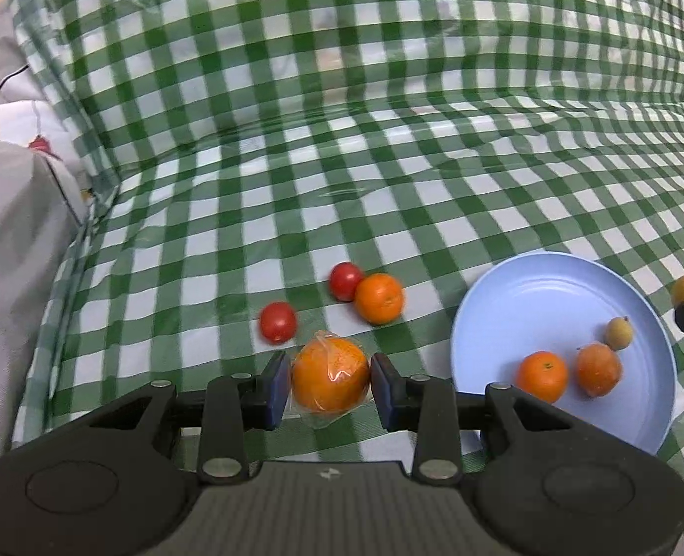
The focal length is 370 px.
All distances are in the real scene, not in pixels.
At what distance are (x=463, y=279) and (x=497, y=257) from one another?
0.043 m

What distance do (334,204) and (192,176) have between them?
19.9 cm

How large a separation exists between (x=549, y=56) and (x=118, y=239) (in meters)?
0.705

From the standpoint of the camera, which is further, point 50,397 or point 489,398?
point 50,397

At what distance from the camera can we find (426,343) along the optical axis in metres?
0.275

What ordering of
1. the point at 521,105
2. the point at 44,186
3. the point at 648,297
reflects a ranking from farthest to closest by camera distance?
1. the point at 521,105
2. the point at 44,186
3. the point at 648,297

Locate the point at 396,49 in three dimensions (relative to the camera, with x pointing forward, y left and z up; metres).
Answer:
(0.436, -0.077, 0.317)

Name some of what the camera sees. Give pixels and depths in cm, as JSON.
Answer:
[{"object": "small orange", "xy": [379, 298], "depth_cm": 27.5}, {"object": "checked cloth", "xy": [392, 114], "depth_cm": 47.2}, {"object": "blue plate", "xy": [540, 297], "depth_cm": 27.9}, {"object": "small yellow fruit", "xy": [619, 333], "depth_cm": 23.1}]

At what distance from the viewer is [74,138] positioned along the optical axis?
1.158 feet

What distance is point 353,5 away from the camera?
38.7cm

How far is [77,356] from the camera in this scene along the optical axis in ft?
0.889

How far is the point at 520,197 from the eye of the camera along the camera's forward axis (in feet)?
1.183

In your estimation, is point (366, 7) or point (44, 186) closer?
point (44, 186)

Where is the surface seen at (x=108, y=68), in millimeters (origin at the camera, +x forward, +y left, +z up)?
(348, 302, 272)

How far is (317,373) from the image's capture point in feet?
0.472

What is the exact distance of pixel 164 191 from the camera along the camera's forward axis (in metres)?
0.418

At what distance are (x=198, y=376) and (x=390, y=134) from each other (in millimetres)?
359

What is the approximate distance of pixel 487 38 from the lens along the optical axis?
43.9 cm
